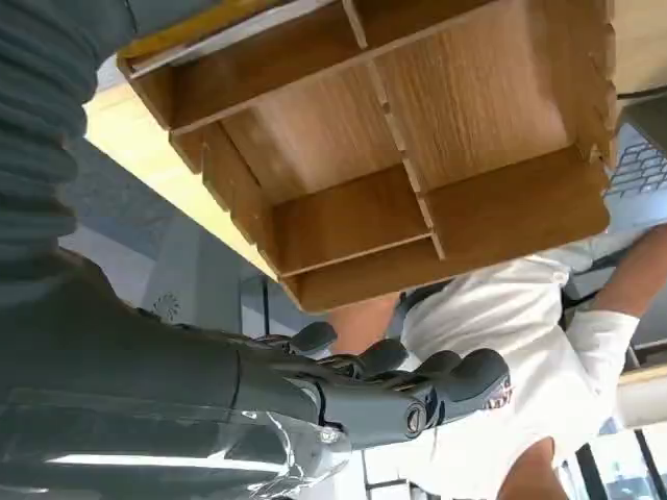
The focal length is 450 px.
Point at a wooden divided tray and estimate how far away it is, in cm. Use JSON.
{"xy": [446, 188], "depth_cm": 29.6}
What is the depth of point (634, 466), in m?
3.936
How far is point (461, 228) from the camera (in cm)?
28.1
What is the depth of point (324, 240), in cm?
28.1
